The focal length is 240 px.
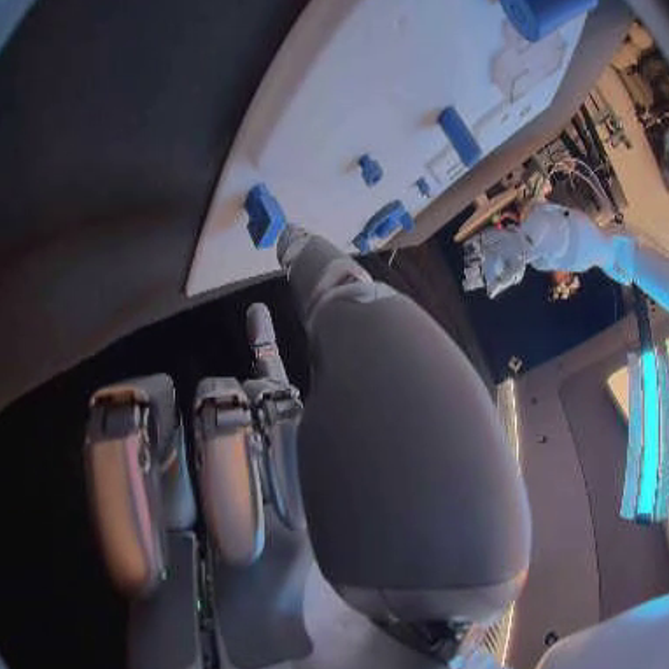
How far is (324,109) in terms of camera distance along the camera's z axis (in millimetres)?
91

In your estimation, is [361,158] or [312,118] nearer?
[312,118]

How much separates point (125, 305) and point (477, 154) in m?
0.261

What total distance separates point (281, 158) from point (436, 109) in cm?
11.6

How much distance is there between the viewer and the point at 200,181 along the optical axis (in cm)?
10.3

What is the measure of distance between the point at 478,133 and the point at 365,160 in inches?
7.28

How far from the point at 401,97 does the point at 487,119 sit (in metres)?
0.174

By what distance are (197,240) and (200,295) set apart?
0.062 metres

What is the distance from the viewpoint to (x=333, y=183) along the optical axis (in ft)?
0.510

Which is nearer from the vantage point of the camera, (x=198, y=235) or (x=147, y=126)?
(x=147, y=126)

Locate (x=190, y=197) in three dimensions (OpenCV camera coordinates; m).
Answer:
(-0.077, -0.061, 0.106)

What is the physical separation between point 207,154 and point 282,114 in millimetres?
41

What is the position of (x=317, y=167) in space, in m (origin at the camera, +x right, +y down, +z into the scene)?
(-0.009, -0.079, 0.128)

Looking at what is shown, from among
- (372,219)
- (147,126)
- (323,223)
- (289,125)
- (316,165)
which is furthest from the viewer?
(372,219)

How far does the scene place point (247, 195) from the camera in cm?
12.8

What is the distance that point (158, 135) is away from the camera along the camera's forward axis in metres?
0.068

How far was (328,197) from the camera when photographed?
0.612 ft

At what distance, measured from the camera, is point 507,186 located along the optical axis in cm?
124.8

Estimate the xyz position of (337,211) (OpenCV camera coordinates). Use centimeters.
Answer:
(0.3, -9.6, 22.0)

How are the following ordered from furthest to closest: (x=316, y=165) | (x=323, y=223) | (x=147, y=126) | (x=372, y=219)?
(x=372, y=219)
(x=323, y=223)
(x=316, y=165)
(x=147, y=126)

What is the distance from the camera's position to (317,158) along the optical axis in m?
0.121

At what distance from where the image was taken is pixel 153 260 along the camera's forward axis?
121mm

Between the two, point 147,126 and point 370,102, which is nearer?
point 147,126
